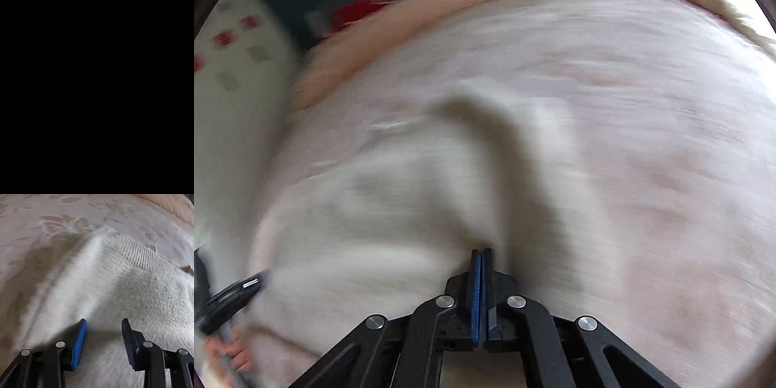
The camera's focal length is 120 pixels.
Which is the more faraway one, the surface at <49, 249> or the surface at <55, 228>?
The surface at <55, 228>.

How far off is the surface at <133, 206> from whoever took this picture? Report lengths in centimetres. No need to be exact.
43 cm.

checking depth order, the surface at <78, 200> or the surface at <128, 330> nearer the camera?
The surface at <128, 330>.

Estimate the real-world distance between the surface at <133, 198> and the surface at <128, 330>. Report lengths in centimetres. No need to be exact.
75 cm.

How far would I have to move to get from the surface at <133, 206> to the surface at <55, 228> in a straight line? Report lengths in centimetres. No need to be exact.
41 cm.

